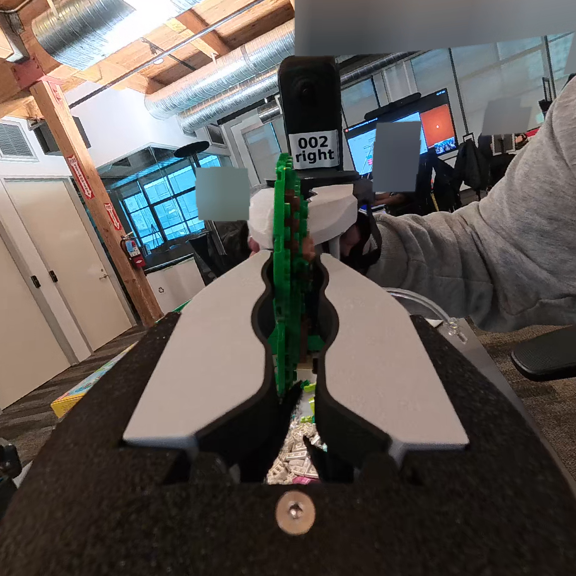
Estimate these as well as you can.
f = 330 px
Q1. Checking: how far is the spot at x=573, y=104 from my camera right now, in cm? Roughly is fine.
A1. I'd say 26 cm.

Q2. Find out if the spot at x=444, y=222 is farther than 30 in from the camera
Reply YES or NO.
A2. NO.

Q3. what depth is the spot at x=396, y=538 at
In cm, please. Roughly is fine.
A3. The spot at x=396, y=538 sits about 5 cm away.

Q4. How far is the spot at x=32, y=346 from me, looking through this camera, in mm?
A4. I'd say 3854 mm.

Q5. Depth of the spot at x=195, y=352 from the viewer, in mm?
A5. 82 mm, roughly.

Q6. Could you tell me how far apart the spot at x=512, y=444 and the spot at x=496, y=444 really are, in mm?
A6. Around 3 mm.

